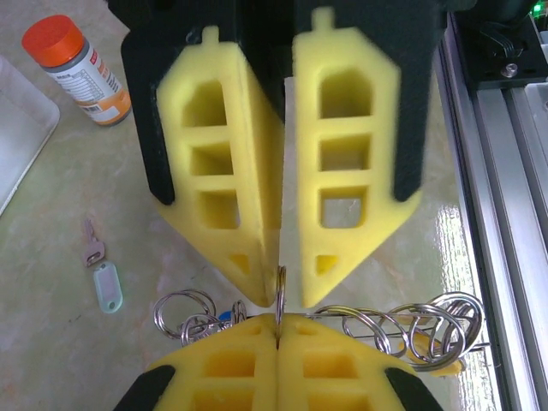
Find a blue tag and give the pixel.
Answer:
(225,315)

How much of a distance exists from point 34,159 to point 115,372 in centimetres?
27.6

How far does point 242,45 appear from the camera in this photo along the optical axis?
6.9 cm

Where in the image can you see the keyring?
[279, 290]

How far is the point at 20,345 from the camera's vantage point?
29.7 centimetres

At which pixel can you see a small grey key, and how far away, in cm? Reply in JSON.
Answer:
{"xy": [92, 246], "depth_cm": 32.9}

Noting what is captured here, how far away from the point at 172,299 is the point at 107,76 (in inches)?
9.81

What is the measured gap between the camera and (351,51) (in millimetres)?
63

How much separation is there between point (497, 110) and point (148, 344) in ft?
1.246

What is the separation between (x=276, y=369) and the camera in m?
0.063

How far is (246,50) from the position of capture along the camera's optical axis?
7.1cm

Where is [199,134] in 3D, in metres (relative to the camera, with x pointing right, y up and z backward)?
(-0.016, 0.015, -0.073)

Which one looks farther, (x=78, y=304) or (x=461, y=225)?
(x=78, y=304)

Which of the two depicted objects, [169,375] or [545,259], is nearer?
[169,375]

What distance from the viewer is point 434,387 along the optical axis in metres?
0.228

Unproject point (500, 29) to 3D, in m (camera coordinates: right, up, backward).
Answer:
(0.228, 0.177, -0.336)

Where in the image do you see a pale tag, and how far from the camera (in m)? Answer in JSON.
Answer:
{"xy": [108, 287], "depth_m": 0.304}

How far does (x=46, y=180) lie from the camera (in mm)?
381

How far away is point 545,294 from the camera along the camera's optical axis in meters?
0.243

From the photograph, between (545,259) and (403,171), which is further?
(545,259)
